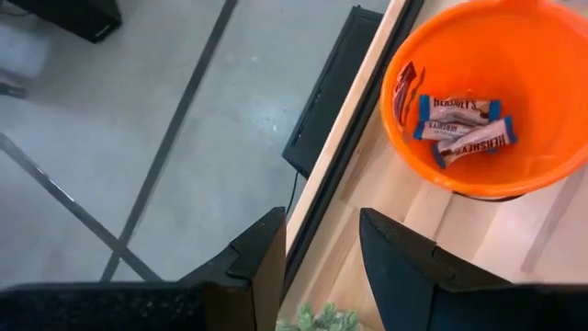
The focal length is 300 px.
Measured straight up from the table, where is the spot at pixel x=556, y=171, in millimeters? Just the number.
133
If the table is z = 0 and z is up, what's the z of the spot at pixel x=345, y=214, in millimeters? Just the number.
0
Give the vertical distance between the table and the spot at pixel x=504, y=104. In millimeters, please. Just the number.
22
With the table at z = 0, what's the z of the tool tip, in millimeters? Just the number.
300
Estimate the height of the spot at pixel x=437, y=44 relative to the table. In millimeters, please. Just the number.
100
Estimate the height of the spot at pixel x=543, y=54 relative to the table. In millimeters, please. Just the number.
95
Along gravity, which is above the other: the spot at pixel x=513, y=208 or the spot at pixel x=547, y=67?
spot at pixel x=547, y=67
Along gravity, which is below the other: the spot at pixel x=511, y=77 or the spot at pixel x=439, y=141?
spot at pixel x=439, y=141
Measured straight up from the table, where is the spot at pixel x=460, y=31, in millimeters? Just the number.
107
